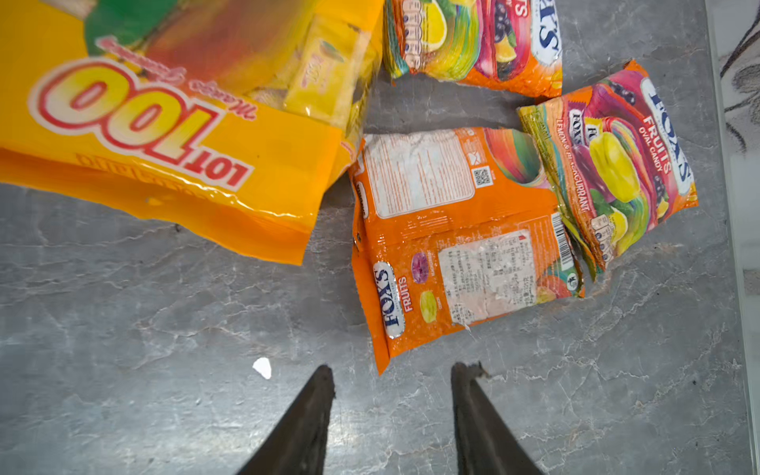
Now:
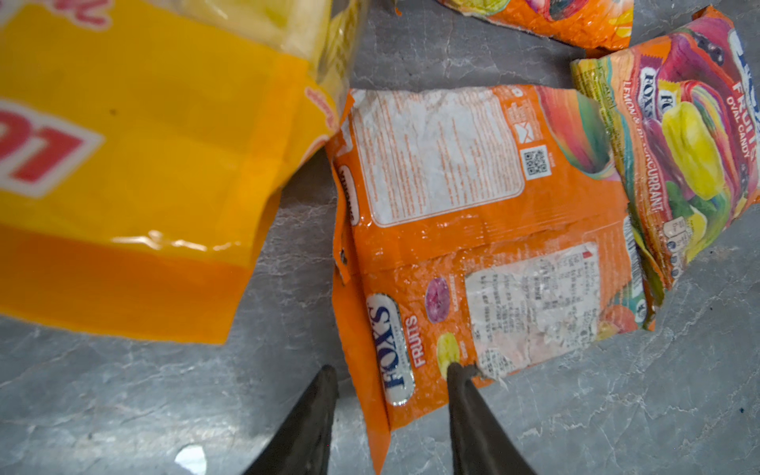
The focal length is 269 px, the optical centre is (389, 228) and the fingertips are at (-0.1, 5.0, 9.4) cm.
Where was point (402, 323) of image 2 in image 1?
[396, 281]
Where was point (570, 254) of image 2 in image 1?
[509, 237]
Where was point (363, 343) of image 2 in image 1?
[371, 295]
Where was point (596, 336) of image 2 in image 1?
[537, 298]
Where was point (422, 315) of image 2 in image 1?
[410, 277]
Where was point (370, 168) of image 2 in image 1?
[375, 182]
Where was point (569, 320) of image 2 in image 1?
[512, 284]
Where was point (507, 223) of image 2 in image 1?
[464, 216]
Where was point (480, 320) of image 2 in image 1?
[450, 282]
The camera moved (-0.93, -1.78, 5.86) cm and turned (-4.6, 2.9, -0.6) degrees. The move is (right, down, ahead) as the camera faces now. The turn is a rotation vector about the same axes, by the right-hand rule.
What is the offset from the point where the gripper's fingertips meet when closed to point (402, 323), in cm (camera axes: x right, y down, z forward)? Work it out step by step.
Match in image 1: (396, 281)
Lens distortion: small
Without the rotation = (396, 281) rotated by (4.6, -2.9, 0.6) degrees = (382, 259)
Disparity in y = 259 - 323 = -64 px
Pixels from centre = 259 - 228 = 31 px
Depth = (focal length · move down - pixels from centre · move ahead) / disparity = (269 · (-1.78) - 31 · 5.86) / (-64) = (-478.82 - 181.66) / (-64) = -660.48 / (-64) = 10.3 cm
Right of the camera ≈ 0.5 cm
Down from the camera ≈ 3.4 cm
Offset = (right, down, depth) - fingertips = (0.5, 3.4, 10.3) - (-0.1, 5.0, 9.4) = (0.6, -1.6, 0.9) cm
If I closed now, would that point be between the fingertips? no
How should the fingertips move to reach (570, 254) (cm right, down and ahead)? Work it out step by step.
Match in image 1: (509, 237)
Lens distortion: small
Without the rotation = (509, 237) rotated by (4.6, -2.9, 0.6) degrees = (493, 217)
Disparity in x = 493 - 570 = -77 px
Pixels from centre = 493 - 389 = 104 px
Depth = (focal length · move right - pixels from centre · move ahead) / disparity = (269 · (-0.93) - 104 · 5.86) / (-77) = (-250.17 - 609.44) / (-77) = -859.61 / (-77) = 11.2 cm
Right of the camera = (x - centre x) · depth / focal length = (570 - 389) · 11.2 / 269 = 7.5 cm
Down from the camera = (y - centre y) · depth / focal length = (254 - 228) · 11.2 / 269 = 1.1 cm
Offset = (right, down, depth) - fingertips = (7.5, 1.1, 11.2) - (-0.1, 5.0, 9.4) = (7.6, -3.9, 1.8) cm
If I closed now, would that point be between the fingertips? no
